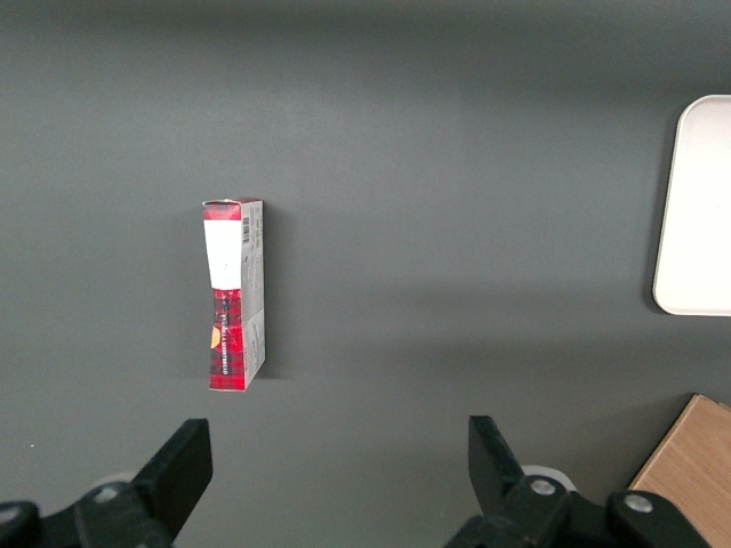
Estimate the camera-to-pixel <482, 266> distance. 54.1 centimetres
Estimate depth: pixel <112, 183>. 51.4 centimetres
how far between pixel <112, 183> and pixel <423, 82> 37.8 centimetres
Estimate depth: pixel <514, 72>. 50.0 centimetres
